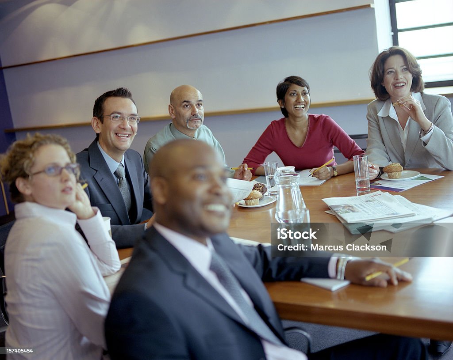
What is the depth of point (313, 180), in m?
2.461
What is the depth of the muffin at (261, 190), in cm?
229.5
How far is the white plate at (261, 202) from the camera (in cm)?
218.0
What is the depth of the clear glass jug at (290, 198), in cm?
161.1
